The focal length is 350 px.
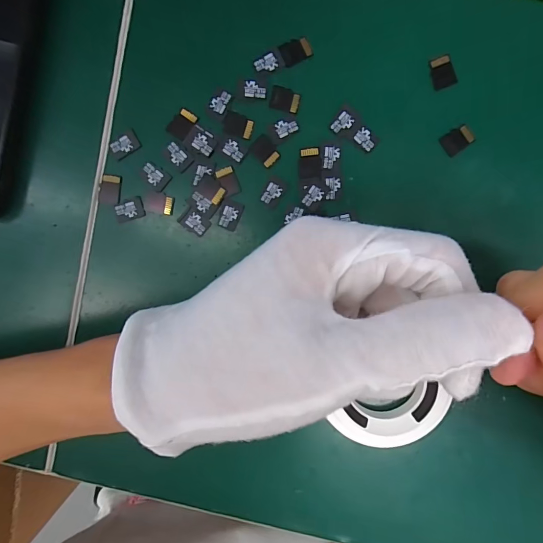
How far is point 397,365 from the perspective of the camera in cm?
9.9

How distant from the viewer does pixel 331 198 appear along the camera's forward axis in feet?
0.595

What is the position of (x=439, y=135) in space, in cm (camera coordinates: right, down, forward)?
(8.4, -6.8, 17.7)

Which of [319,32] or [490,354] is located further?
[319,32]

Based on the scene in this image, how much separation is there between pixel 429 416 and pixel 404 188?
0.116m

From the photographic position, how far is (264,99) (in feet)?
0.584

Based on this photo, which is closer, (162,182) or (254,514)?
(162,182)

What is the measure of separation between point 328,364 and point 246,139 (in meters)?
0.126

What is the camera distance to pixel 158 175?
0.183 m

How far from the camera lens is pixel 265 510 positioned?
281 mm

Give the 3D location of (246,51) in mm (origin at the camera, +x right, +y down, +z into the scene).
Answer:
(-13, -110, 177)

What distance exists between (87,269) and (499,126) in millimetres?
225

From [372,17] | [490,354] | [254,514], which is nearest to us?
[490,354]

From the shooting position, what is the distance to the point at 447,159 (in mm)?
178

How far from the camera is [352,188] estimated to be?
0.181m

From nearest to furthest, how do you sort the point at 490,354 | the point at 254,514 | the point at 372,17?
the point at 490,354, the point at 372,17, the point at 254,514

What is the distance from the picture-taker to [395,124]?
0.177 metres

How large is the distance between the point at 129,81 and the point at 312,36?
0.094 m

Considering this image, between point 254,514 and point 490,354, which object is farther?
point 254,514

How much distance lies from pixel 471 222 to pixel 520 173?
0.113ft

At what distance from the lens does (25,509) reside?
53.5 cm

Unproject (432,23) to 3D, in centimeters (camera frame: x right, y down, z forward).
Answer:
(7.8, -12.1, 17.2)

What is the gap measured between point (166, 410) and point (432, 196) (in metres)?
0.156
